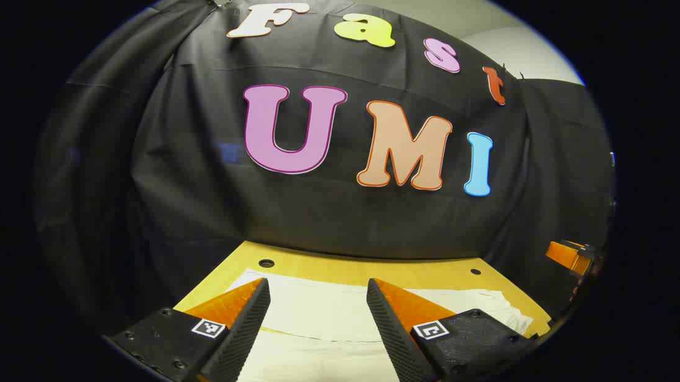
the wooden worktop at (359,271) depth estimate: 0.630 metres
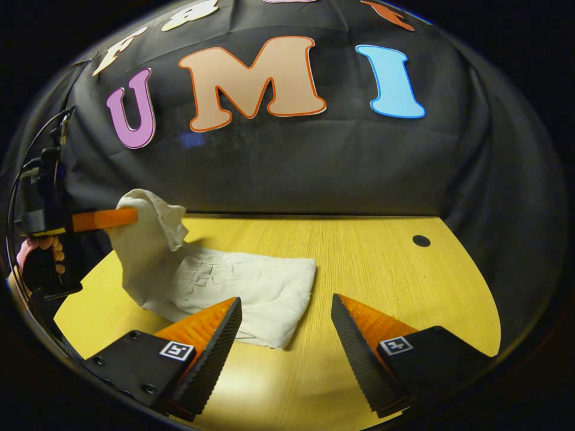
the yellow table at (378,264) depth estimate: 0.389 metres
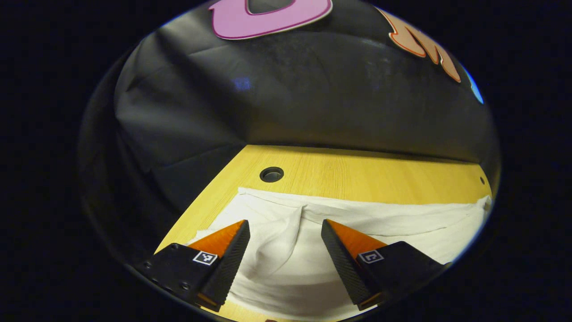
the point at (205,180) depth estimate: 0.440 metres
